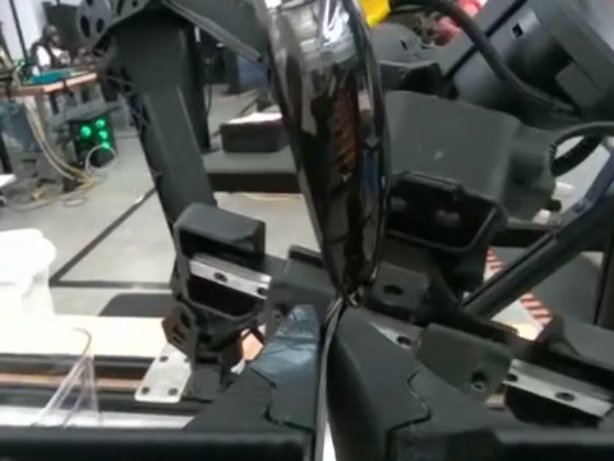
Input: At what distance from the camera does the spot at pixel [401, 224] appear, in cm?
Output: It's 18.5 cm away.
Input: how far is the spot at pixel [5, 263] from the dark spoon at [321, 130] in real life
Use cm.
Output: Just about 161.4 cm.
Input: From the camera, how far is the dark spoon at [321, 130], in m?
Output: Around 0.100 m.
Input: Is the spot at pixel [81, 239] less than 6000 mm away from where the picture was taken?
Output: yes
